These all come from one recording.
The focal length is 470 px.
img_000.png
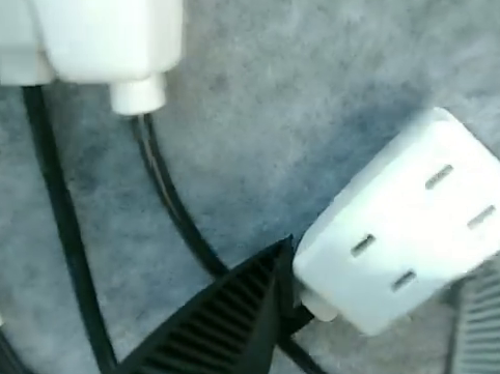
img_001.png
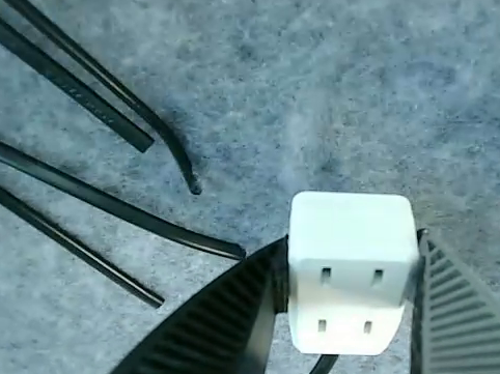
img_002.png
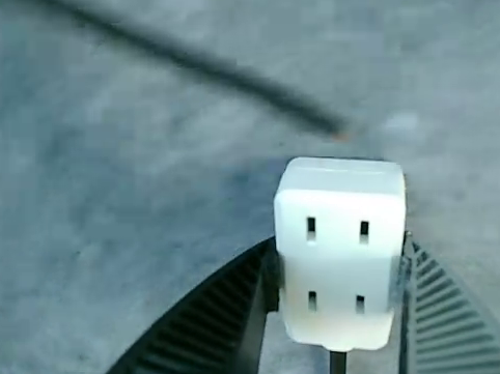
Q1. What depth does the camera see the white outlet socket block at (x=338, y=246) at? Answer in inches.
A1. around 5.1 inches

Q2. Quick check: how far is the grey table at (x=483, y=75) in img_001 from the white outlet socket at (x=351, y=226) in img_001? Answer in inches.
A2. around 2.7 inches

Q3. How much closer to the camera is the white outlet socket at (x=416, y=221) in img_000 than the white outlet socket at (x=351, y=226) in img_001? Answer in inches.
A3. 1.1 inches

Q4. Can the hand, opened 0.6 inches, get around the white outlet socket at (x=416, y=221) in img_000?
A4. nope

